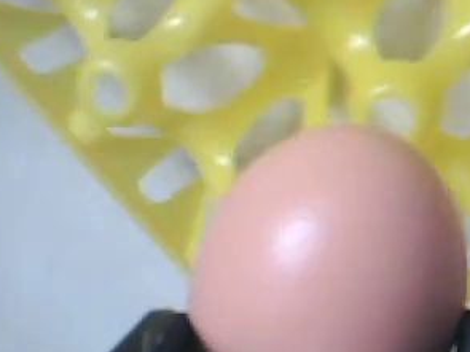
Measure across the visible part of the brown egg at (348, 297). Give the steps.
Real size ≈ 3.8 cm
Endpoints: (201, 248), (453, 333)
Size in pixels = sqrt((453 - 201)^2 + (333 - 248)^2) = 266 px
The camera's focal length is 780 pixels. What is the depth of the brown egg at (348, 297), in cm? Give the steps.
Distance = focal length * real size / size in pixels = 780 * 3.8 / 266 = 11.1 cm
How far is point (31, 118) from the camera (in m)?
0.25
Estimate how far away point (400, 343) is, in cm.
10.4
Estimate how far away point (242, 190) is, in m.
0.11
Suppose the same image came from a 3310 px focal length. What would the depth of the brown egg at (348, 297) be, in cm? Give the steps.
Distance = focal length * real size / size in pixels = 3310 * 3.8 / 266 = 47.3 cm
